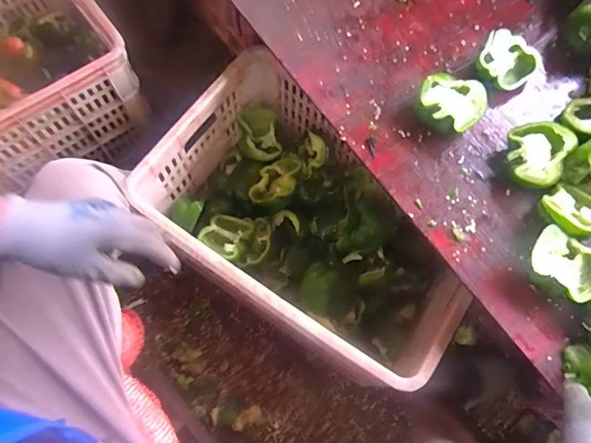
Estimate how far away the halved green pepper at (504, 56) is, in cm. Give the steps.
Endpoints: (487, 38), (530, 78)
Real size ~ 8.5 cm
Size in the image = sqrt((530 - 487)**2 + (78 - 38)**2) = 59 px
Focal length ~ 450 px
Depth = focal length * real size / size in the image = 450 * 8.5 / 59 = 64.8 cm
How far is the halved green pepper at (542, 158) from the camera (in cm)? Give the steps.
Endpoints: (508, 145), (577, 145)
Real size ~ 9.1 cm
Size in the image = 577 - 508 = 69 px
Depth = focal length * real size / size in the image = 450 * 9.1 / 69 = 59.3 cm
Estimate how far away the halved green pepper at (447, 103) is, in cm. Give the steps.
Endpoints: (415, 104), (487, 103)
Real size ~ 9.8 cm
Size in the image = sqrt((487 - 415)**2 + (104 - 103)**2) = 72 px
Depth = focal length * real size / size in the image = 450 * 9.8 / 72 = 61.2 cm
